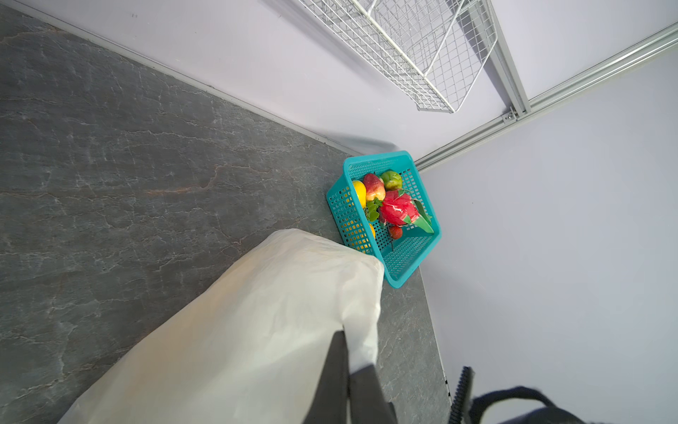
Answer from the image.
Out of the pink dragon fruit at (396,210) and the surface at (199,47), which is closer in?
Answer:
surface at (199,47)
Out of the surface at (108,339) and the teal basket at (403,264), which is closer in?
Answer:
surface at (108,339)
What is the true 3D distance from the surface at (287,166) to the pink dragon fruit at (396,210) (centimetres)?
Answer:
29.6
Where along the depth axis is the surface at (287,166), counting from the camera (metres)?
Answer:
0.502
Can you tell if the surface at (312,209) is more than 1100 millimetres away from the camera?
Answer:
no
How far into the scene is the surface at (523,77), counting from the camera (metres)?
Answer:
0.576
